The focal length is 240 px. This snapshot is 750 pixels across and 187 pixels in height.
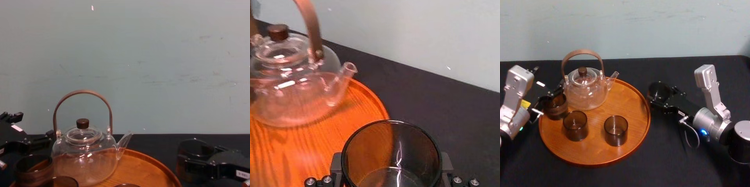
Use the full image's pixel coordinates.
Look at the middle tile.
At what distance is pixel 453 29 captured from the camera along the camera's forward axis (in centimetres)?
38.5

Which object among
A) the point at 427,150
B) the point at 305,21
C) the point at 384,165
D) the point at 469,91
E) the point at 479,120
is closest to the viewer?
the point at 427,150

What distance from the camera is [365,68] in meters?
0.476

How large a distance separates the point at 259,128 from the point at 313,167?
113 millimetres

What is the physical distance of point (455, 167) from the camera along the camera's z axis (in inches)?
10.61

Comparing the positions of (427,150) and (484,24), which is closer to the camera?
(427,150)

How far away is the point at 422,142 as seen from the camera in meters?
0.185

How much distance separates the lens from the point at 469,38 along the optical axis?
1.231 feet

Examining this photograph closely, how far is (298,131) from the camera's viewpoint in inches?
12.92

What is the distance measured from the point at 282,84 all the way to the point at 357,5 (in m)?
0.265

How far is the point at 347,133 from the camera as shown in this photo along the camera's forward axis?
1.050 feet

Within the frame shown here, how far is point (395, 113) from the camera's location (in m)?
0.354

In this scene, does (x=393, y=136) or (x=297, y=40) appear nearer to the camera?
(x=393, y=136)

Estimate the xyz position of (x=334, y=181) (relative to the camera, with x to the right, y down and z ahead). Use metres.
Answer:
(-0.026, 0.057, 0.157)

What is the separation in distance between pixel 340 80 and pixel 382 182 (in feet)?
0.488

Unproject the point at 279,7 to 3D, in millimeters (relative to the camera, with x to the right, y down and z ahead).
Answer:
(-271, -245, 683)

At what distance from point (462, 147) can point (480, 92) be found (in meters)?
0.130

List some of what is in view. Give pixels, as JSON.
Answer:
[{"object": "dark glass", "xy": [392, 160]}]
